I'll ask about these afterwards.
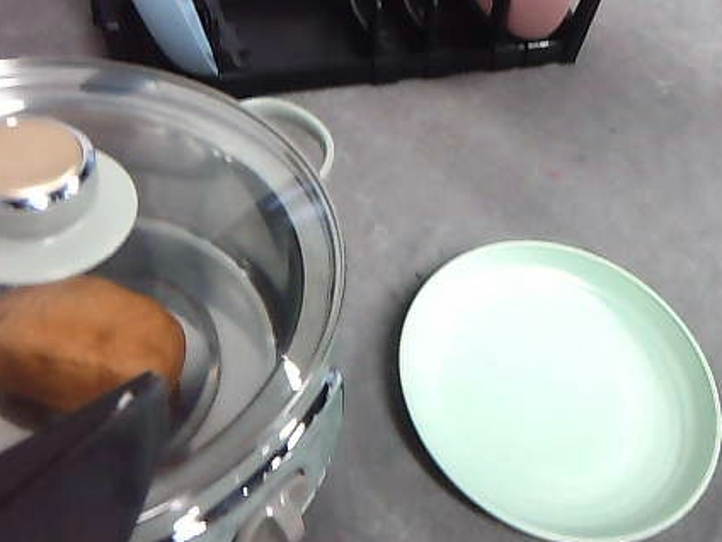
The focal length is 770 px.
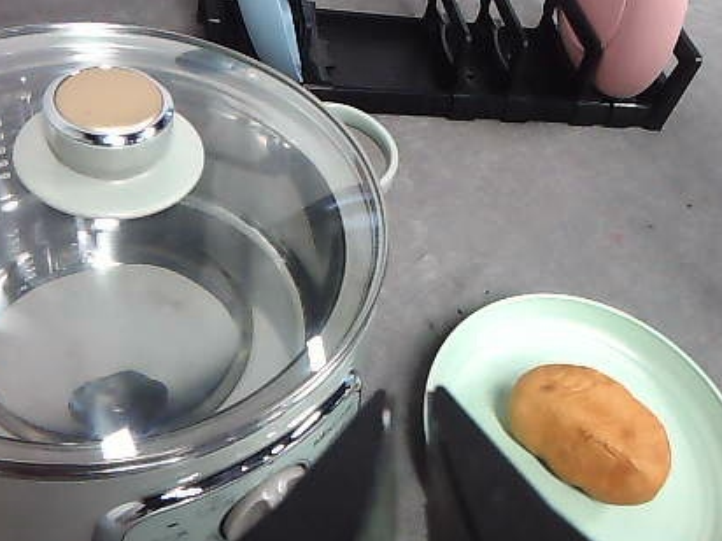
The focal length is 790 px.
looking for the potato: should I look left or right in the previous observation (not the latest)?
left
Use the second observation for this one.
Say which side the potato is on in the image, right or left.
right
